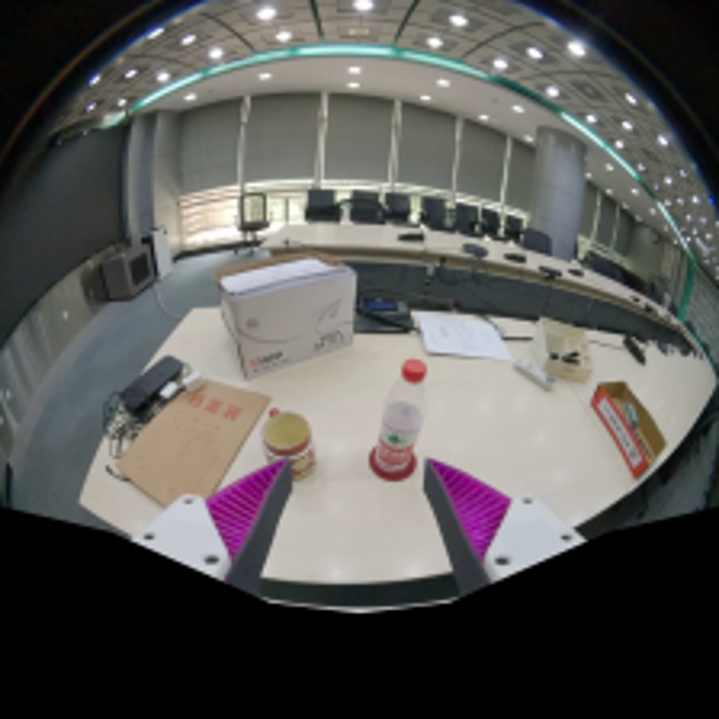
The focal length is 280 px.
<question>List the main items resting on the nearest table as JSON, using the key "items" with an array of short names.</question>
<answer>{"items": ["white cardboard box", "plastic bottle", "mug or jar", "flat brown cardboard or envelope", "black adapter with cables", "white papers", "small beige box", "open red box"]}</answer>
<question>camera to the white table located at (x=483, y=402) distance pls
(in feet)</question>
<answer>2.1 feet.</answer>
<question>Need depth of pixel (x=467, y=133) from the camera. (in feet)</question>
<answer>13.2 feet.</answer>
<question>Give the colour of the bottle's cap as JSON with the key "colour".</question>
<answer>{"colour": "red"}</answer>
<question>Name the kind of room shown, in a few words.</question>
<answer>A conference room</answer>
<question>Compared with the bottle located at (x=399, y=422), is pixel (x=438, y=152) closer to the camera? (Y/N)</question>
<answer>N.</answer>
